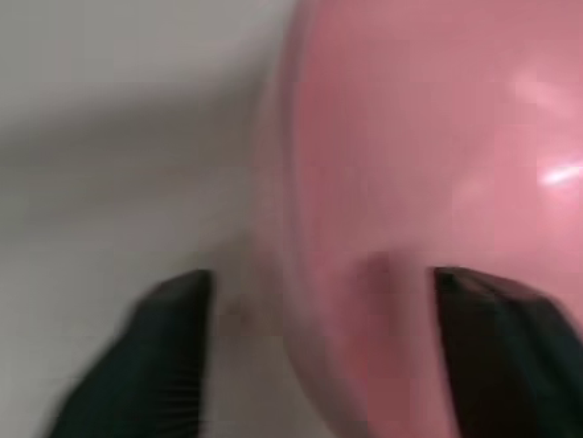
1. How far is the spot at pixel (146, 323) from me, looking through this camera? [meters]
0.075 m
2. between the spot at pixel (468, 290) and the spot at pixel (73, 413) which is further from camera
The spot at pixel (468, 290)
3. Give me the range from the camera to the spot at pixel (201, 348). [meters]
0.088 m
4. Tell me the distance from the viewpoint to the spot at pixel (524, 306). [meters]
0.076 m
